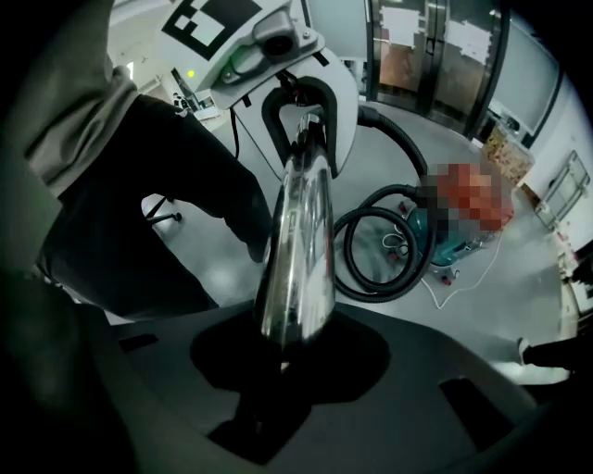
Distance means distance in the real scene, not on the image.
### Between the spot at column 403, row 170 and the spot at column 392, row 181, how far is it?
about 19.0 cm

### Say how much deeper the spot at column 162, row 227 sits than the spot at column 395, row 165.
about 15.4 cm

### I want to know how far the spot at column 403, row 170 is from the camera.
about 81.5 cm

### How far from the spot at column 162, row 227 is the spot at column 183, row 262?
about 56.5 cm

